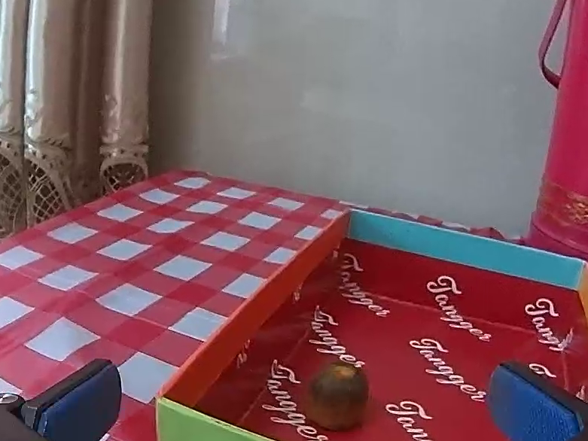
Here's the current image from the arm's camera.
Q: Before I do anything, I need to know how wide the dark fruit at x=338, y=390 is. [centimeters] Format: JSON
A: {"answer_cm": 2.7}
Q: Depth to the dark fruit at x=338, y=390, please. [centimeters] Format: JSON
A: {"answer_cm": 24.6}
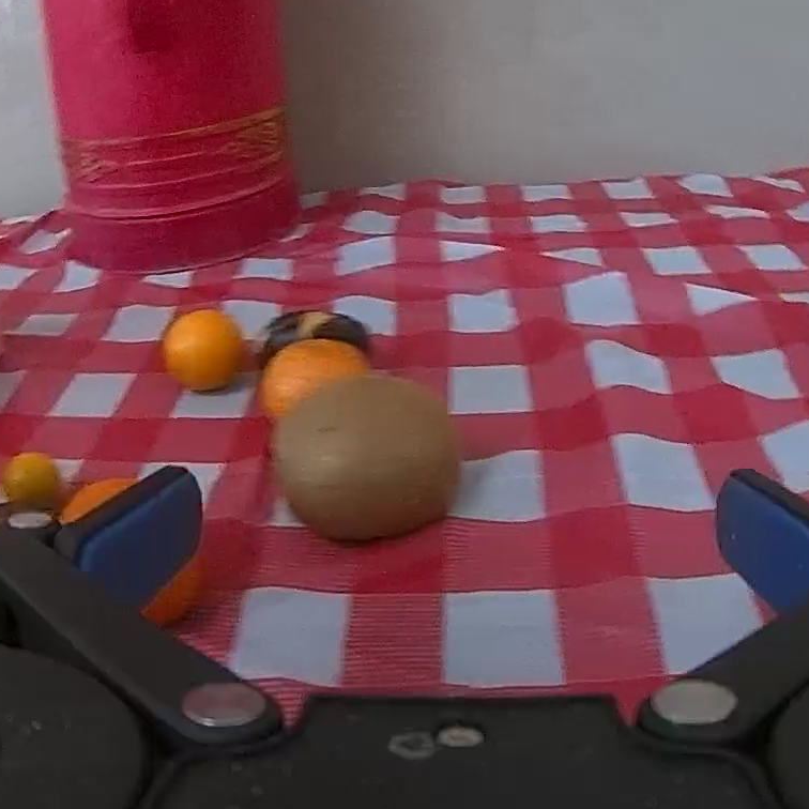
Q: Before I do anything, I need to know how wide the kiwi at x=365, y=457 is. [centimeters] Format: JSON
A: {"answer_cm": 5.5}
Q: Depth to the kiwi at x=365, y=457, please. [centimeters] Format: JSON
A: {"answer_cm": 22.2}
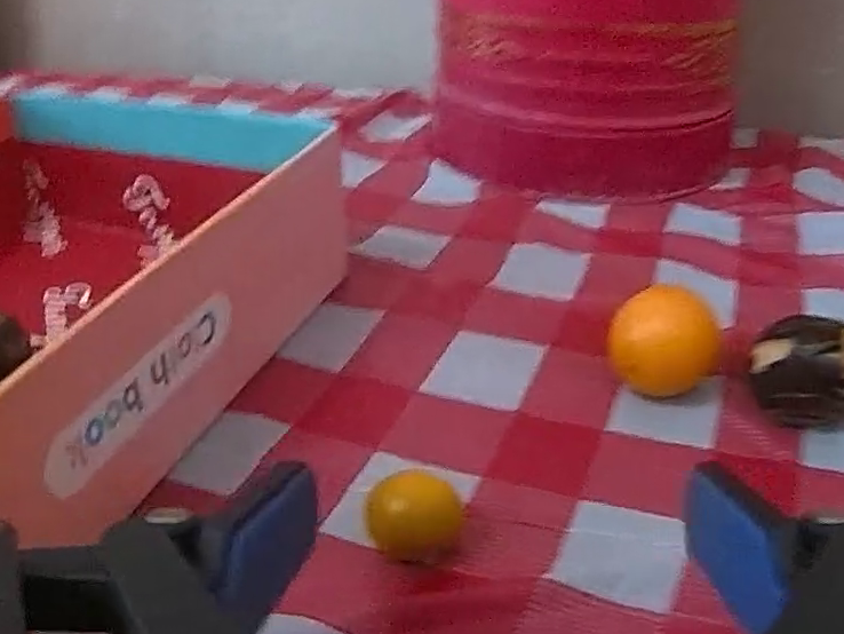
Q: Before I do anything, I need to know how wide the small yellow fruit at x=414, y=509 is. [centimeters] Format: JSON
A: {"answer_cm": 2.2}
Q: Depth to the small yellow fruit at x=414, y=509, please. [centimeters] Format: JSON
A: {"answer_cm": 18.6}
